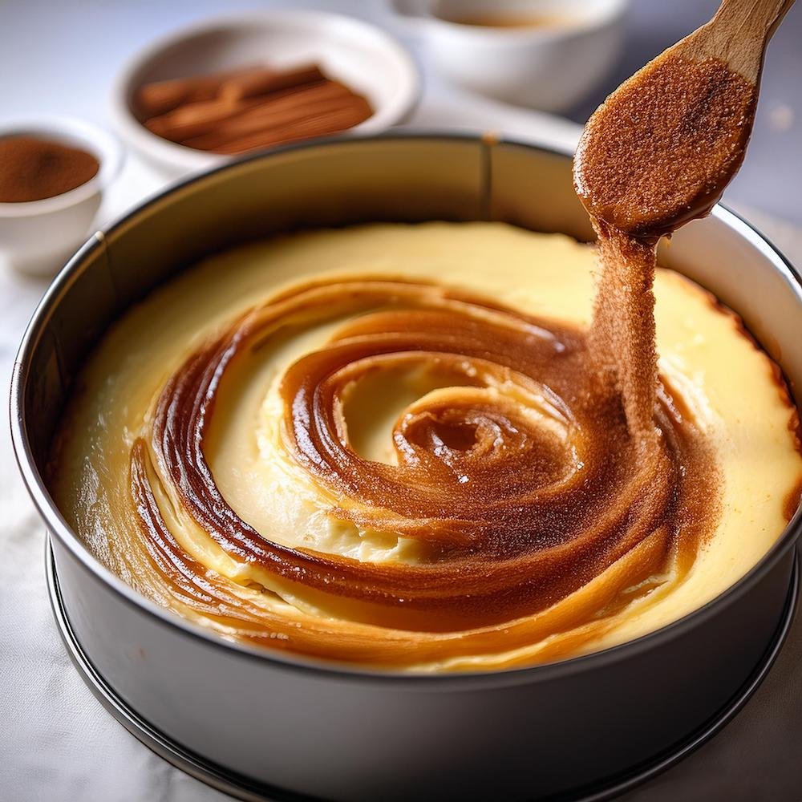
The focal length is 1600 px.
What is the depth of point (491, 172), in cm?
56.2
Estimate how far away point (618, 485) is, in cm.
47.7
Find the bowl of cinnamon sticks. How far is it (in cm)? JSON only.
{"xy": [261, 87], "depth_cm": 64.7}
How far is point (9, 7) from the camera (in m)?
0.74
